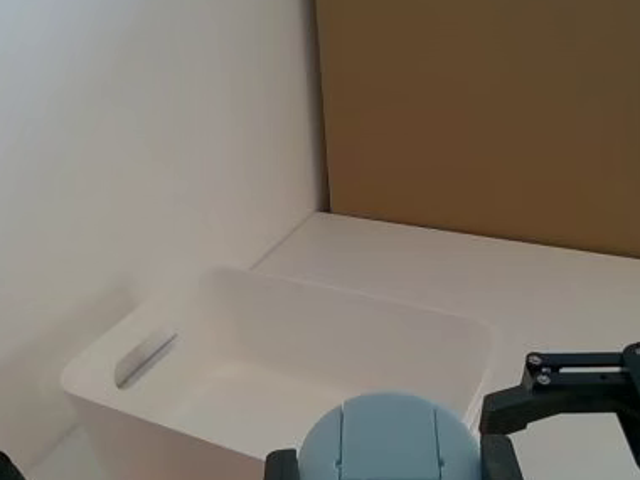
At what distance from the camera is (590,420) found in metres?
0.572

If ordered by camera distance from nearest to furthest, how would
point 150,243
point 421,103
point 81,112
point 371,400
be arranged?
point 371,400 < point 81,112 < point 150,243 < point 421,103

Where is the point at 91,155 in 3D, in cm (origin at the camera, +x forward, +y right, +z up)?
(59.8, -20.0, 7.4)

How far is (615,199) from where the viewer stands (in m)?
0.770

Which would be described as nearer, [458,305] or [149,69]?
[149,69]

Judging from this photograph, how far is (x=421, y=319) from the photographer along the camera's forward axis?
0.553 metres

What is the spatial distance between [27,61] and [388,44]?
43.9 cm

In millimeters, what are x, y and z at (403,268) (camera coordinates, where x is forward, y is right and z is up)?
(814, 103, -35)

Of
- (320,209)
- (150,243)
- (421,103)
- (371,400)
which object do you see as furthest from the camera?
(320,209)

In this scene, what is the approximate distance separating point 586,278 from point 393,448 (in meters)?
0.654

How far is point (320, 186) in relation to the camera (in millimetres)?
982

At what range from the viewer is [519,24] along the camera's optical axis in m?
0.738

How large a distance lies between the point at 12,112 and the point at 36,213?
0.082m

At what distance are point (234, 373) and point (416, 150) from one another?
1.251 feet

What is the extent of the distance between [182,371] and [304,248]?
0.293m

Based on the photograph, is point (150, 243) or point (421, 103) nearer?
point (150, 243)

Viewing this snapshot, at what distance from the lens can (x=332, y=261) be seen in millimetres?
840

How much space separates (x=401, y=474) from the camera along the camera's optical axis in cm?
17.1

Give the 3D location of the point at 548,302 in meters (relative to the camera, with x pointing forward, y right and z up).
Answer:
(0.728, 0.256, -0.070)

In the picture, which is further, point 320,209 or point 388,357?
point 320,209

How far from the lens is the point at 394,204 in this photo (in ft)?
2.976

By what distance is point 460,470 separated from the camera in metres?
0.170

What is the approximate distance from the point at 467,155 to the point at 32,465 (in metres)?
0.583
